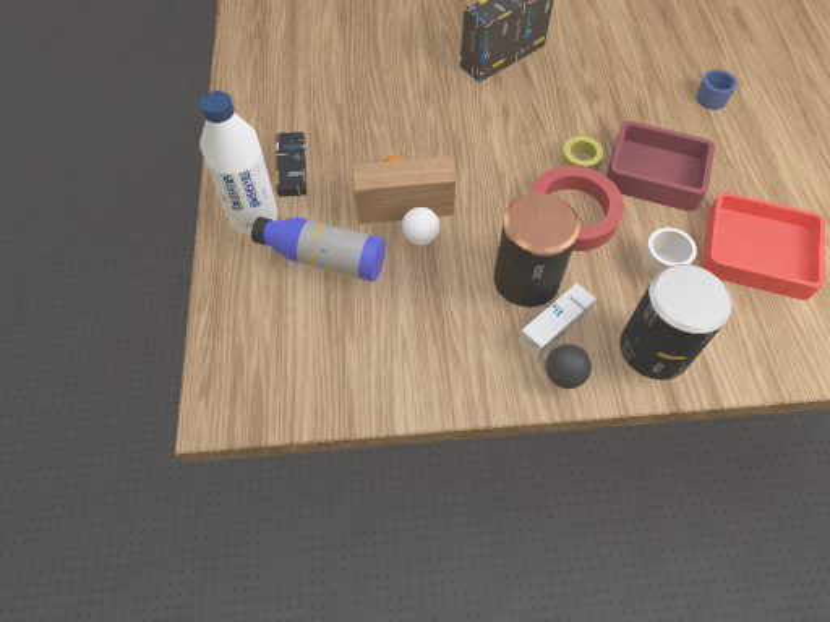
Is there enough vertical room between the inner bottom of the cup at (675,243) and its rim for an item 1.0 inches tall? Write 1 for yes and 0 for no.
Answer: 1
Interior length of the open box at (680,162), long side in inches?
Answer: 3.9 inches.
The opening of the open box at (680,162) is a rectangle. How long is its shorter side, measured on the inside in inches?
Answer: 3.0 inches.
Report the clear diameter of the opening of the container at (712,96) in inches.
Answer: 1.3 inches.
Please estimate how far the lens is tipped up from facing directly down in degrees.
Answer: 30 deg.
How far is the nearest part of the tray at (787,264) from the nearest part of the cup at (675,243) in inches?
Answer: 0.8 inches.
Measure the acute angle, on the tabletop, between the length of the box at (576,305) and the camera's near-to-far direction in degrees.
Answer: 47 deg.
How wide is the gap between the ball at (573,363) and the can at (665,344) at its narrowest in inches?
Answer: 1.7 inches.
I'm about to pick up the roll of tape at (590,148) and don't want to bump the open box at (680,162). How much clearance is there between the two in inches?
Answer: 0.4 inches.
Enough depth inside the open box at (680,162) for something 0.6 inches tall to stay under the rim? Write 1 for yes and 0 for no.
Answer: 1
